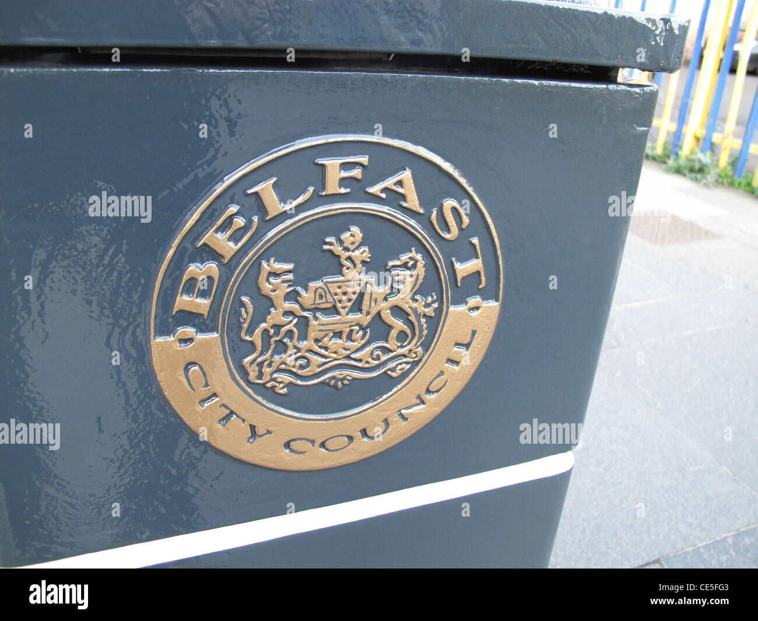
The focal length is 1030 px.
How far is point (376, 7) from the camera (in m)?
0.545
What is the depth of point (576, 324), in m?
0.690
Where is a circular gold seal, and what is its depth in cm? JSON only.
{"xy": [326, 302], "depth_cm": 60.3}
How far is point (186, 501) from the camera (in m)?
0.640
